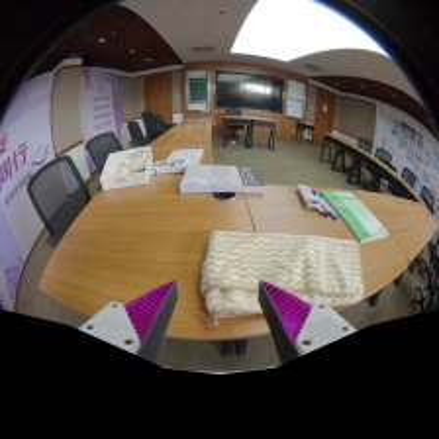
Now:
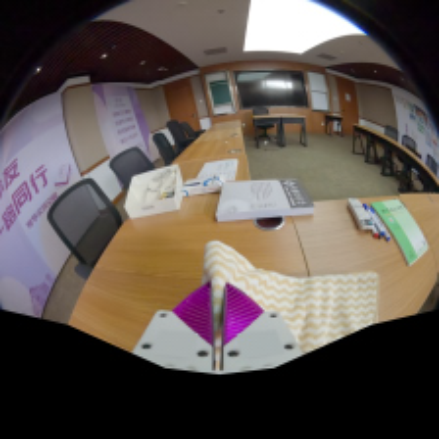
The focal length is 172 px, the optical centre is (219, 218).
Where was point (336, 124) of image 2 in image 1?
[307, 132]
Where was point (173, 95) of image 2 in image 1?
[152, 86]
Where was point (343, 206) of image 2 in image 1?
[293, 191]
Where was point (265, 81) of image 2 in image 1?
[244, 83]
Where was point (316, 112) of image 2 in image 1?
[289, 119]
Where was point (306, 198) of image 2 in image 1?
[258, 180]
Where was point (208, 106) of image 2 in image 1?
[184, 102]
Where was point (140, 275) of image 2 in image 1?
[110, 231]
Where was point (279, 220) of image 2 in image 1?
[232, 194]
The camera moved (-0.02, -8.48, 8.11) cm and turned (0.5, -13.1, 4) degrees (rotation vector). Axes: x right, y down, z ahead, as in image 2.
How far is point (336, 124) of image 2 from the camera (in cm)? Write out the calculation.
Match in image 1: (307, 132)
Lens distortion: too large to triangulate
Depth by eye: about 427.3 cm
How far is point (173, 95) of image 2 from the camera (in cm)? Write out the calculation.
Match in image 1: (152, 86)
Lens distortion: too large to triangulate
Depth by eye: about 447.4 cm
